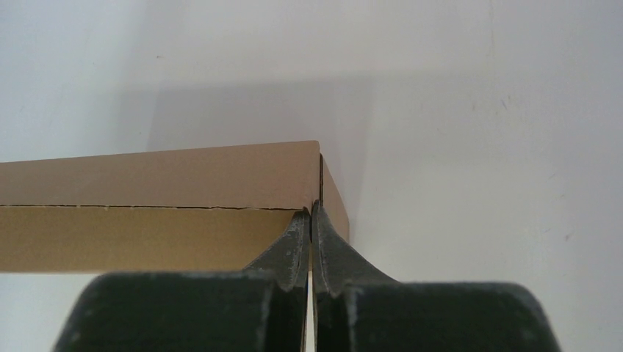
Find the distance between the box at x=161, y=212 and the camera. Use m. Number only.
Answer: 0.154
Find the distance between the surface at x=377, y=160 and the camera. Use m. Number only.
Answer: 0.339
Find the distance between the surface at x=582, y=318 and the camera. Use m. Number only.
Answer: 0.274
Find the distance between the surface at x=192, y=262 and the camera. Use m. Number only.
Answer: 0.167
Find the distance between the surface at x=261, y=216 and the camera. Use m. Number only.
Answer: 0.144
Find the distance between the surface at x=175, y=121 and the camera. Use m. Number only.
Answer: 0.397
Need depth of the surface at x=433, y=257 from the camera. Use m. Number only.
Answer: 0.307
